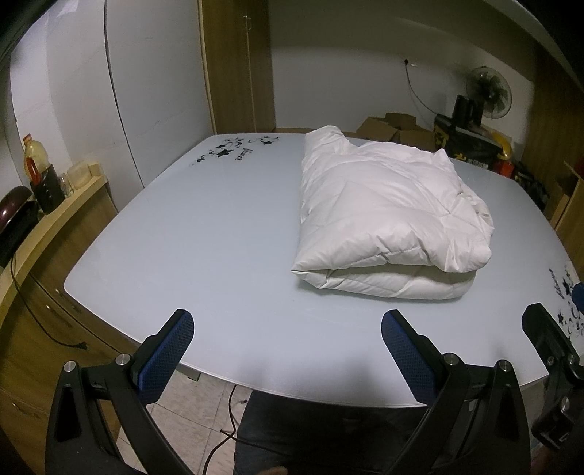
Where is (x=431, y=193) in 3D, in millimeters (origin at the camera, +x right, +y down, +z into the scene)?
(199, -71, 262)

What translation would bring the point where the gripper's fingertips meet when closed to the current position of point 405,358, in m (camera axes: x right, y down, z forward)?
(0.051, 0.015, -0.051)

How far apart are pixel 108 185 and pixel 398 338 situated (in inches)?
34.05

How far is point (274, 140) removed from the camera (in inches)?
28.67

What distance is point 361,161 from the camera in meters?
0.325

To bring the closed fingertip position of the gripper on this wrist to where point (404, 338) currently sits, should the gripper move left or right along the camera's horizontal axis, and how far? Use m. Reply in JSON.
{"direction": "right", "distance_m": 0.051}

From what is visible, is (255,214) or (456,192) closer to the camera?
(456,192)

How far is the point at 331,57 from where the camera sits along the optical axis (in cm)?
131.6

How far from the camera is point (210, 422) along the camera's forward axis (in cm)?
69.5

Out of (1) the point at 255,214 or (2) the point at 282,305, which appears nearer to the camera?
(2) the point at 282,305

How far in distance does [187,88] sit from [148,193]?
1.496 feet

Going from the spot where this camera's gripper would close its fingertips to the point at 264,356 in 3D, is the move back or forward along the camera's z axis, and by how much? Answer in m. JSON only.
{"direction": "forward", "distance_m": 0.110}

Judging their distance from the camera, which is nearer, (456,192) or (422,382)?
(422,382)

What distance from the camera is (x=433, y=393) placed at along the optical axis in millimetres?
54

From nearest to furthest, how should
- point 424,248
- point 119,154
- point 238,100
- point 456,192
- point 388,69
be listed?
point 424,248, point 456,192, point 119,154, point 238,100, point 388,69

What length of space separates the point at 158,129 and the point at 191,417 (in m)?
1.136

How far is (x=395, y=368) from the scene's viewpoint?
21.4 cm

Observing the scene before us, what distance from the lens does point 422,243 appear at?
210 millimetres

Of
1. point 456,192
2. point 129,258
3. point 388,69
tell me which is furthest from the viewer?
point 388,69

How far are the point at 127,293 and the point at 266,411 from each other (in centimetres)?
31.3

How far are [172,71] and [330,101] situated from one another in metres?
1.458

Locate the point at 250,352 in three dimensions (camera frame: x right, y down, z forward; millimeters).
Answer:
(-45, 128, 244)

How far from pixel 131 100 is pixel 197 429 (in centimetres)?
122.3

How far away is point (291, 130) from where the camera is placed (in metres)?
1.836

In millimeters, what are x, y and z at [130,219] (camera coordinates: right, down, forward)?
(-382, -61, 448)

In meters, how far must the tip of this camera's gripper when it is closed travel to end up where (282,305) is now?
0.166

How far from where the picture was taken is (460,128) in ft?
3.643
